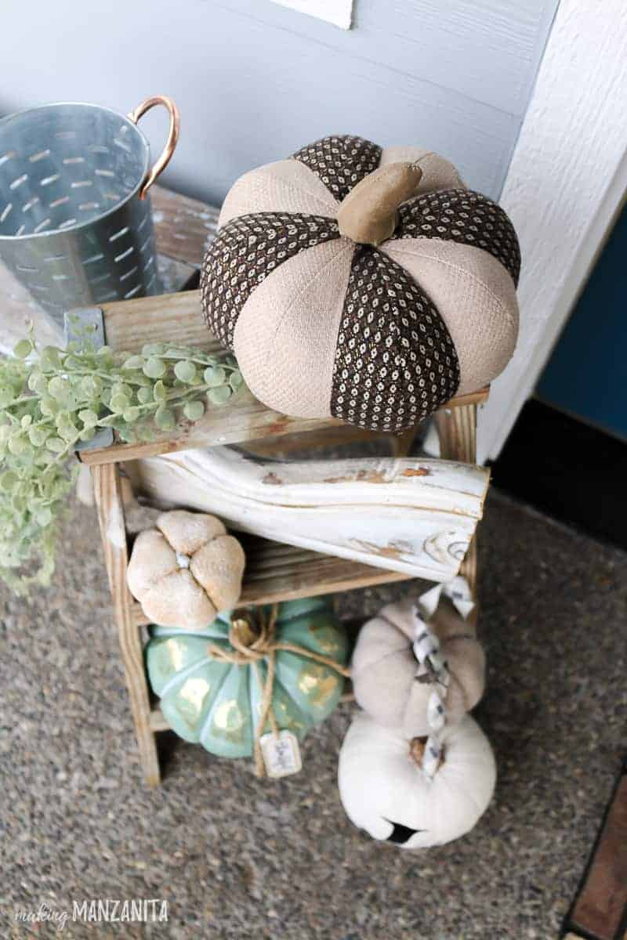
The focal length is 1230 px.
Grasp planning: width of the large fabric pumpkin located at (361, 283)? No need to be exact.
It measures about 28 cm.

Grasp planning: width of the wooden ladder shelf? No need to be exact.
It measures about 42 cm.

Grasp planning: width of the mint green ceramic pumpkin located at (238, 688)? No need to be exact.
It measures about 23 cm.

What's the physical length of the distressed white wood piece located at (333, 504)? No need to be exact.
Estimated 35 cm.

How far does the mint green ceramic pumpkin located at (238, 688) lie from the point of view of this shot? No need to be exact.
The depth is 146 cm.

